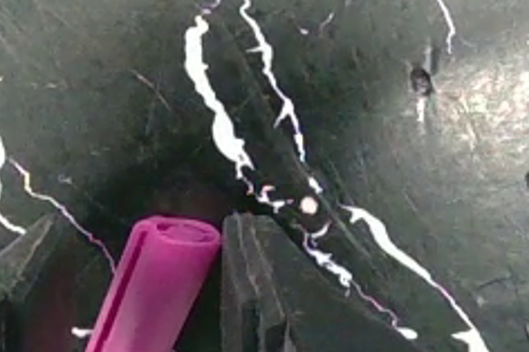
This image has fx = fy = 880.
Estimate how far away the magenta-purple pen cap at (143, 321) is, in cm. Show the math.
Physical span: about 1.4 cm
Opposite edges: (105, 304), (176, 336)
Apparent span = sqrt((176 - 105)^2 + (336 - 304)^2) = 78 px
Distance = focal length * physical span / apparent span = 880 * 1.4 / 78 = 15.8 cm
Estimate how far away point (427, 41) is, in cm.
13.8
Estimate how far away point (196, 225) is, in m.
0.15
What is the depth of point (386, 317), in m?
0.15
